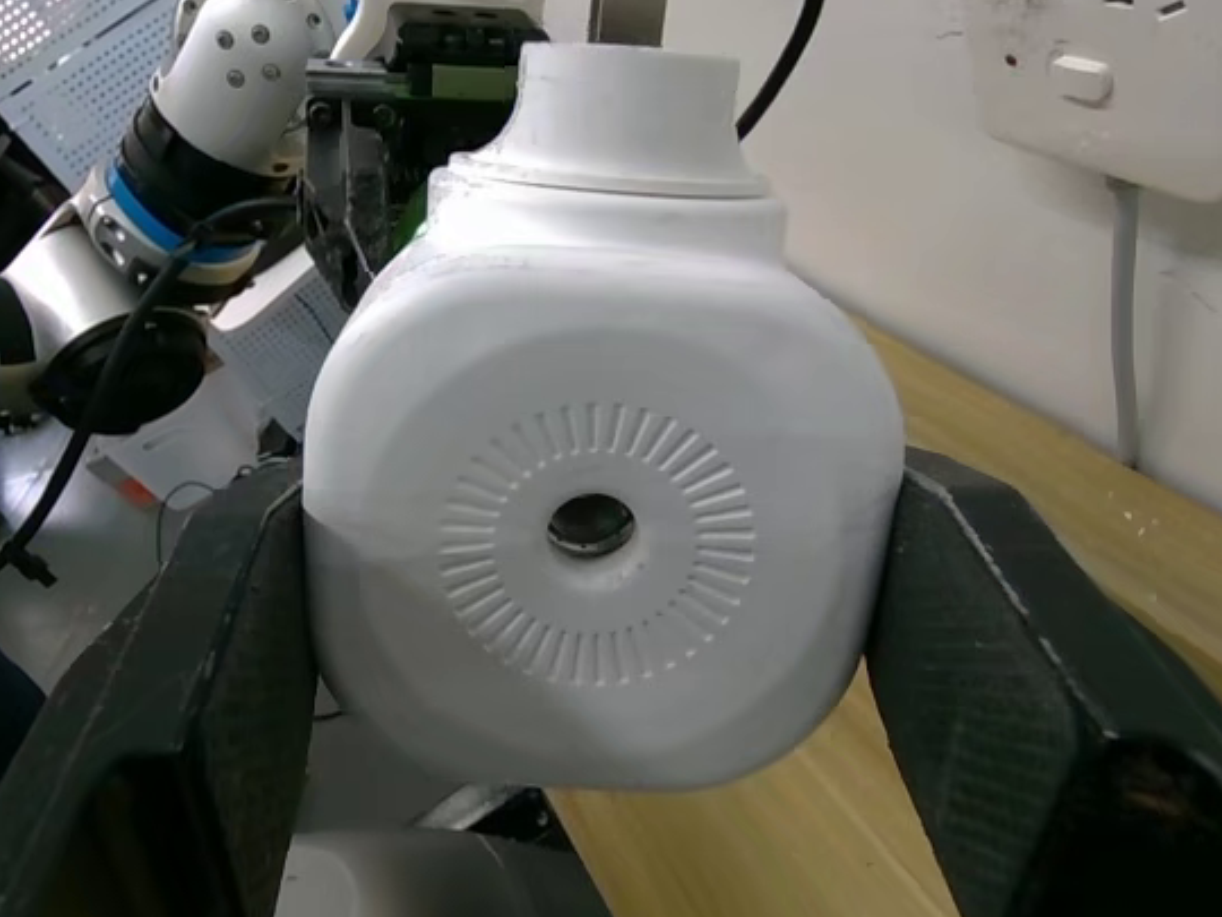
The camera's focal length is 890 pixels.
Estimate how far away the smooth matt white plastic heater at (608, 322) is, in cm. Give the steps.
Actual size ≈ 7.1 cm
Endpoints: (590, 784), (620, 49)
Apparent size = sqrt((620 - 590)^2 + (784 - 49)^2) = 736 px
Distance from the camera = focal length * actual size / apparent size = 890 * 7.1 / 736 = 8.6 cm
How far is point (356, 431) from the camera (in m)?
0.080
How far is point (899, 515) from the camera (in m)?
0.088
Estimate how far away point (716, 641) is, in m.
0.085
